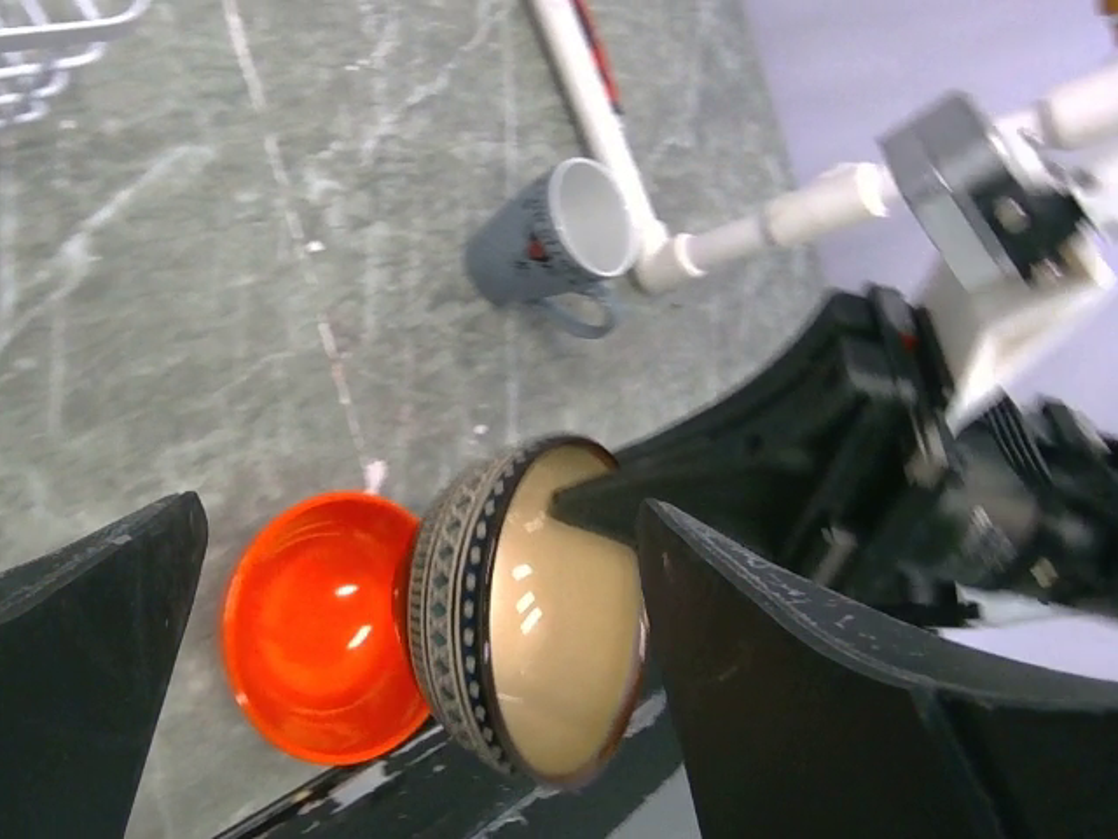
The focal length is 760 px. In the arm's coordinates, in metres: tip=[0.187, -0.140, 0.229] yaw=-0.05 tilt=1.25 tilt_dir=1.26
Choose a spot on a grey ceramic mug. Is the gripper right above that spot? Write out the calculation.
Grey ceramic mug: pixel (561, 245)
Going straight down, the gripper lands at: (117, 571)
Error right in the picture: about 0.179 m
Error up in the picture: about 0.174 m
Picture right, in the arm's axes = (cos(yaw), sin(yaw)) = (cos(-0.05), sin(-0.05)) = (0.999, -0.050)
Picture up, in the arm's axes = (-sin(yaw), cos(yaw)) = (0.050, 0.999)
Move = error right * picture right + error up * picture up = 0.179 * (0.999, -0.050) + 0.174 * (0.050, 0.999) = (0.188, 0.165) m
New position = tip + move = (0.187, -0.140) + (0.188, 0.165) = (0.375, 0.025) m
Length of the move = sqrt(0.188^2 + 0.165^2) = 0.250 m
Lined up (within 0.02 m)? 0.250 >= 0.02, so no
